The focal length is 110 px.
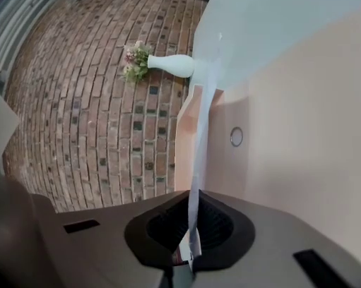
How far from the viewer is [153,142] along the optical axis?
544mm

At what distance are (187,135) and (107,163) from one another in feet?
1.47

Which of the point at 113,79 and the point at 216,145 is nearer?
the point at 216,145

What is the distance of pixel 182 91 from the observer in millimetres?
540

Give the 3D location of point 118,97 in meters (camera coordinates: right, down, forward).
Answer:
(-0.326, -0.233, 0.492)

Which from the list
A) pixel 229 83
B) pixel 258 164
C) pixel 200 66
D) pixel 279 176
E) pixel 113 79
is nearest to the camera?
pixel 279 176

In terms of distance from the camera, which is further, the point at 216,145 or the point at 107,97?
the point at 107,97

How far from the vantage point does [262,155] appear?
0.11m

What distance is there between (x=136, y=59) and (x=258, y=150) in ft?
1.87

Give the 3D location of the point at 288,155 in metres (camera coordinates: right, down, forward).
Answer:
(0.107, 0.013, 0.075)

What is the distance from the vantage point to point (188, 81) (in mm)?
538

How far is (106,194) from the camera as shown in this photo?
1.729ft

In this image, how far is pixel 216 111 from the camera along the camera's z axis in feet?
0.71

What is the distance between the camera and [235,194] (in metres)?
0.15

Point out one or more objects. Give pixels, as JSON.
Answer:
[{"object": "sheet", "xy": [201, 139]}, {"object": "folder", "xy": [318, 132]}]

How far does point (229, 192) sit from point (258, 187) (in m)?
0.06

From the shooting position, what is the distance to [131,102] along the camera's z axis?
505 millimetres
